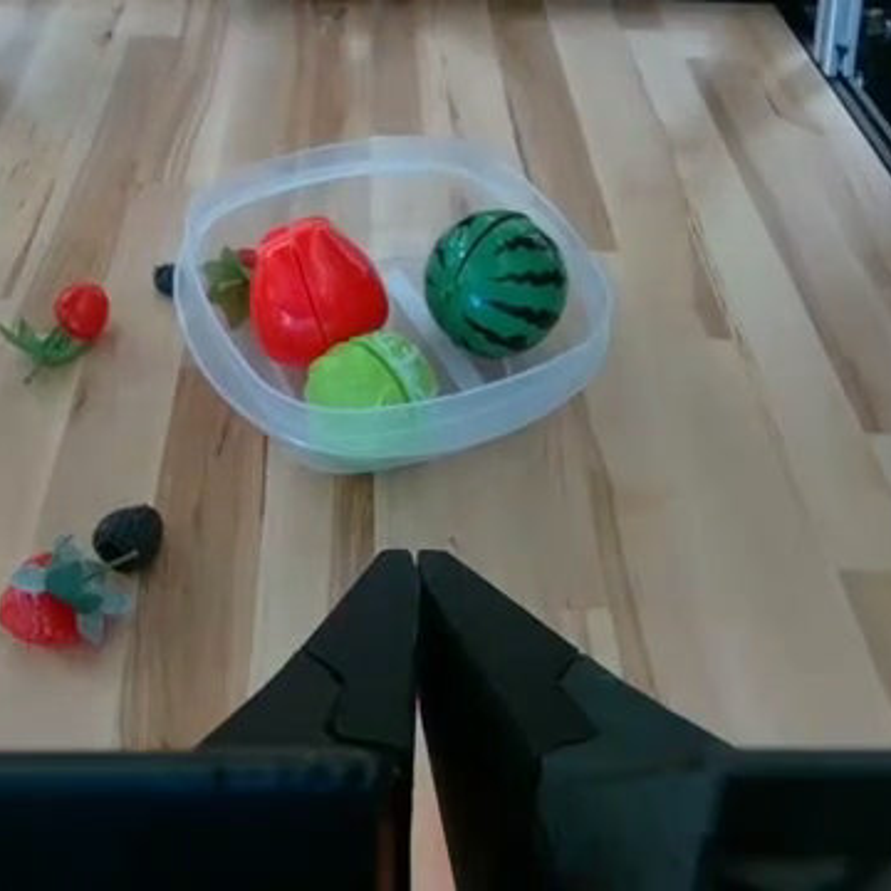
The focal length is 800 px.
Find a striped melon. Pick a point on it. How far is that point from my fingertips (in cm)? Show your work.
Where the fingertips would meet: at (430, 593), depth: about 11.0 cm
Striped melon: at (493, 268), depth: about 31.9 cm
Forward = object depth - fingertip depth = 31.9 - 11.0 = 20.9 cm
Right of the fingertips: about 4.5 cm
Down from the fingertips: about -9.3 cm
Straight-line distance = sqrt(forward^2 + right^2 + down^2) = sqrt(20.9^2 + 4.5^2 + (-9.3)^2) = 23.3 cm
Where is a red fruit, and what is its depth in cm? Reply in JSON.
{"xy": [82, 308], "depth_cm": 36.3}
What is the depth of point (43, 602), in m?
0.274
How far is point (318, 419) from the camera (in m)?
0.293
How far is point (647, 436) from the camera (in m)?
0.352
